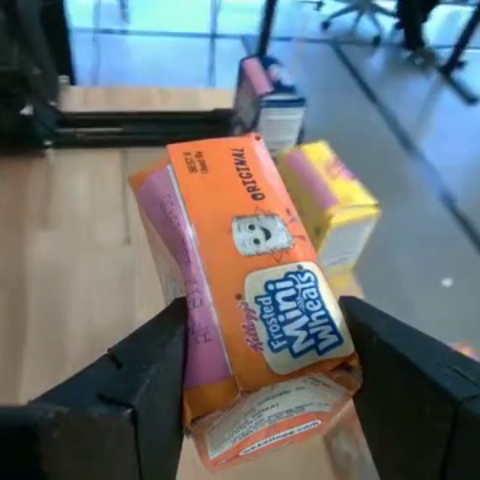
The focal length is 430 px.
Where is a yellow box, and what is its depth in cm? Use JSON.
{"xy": [336, 206], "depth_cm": 26.7}
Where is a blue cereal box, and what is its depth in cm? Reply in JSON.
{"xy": [268, 98], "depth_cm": 34.4}
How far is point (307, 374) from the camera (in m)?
0.089
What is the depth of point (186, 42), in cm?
290.4
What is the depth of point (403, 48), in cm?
325.3
